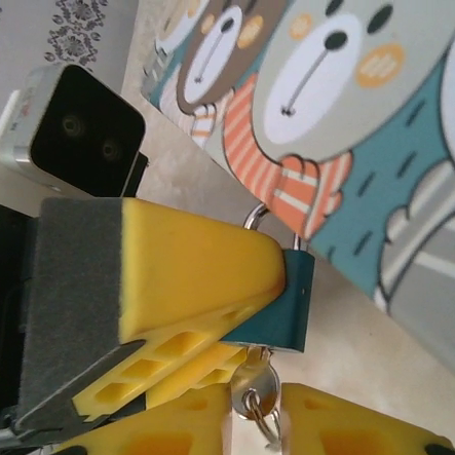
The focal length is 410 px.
Query: How far are the fingers' ends from the key near <260, 382>? (Unit: millimeters)
Result: 5 millimeters
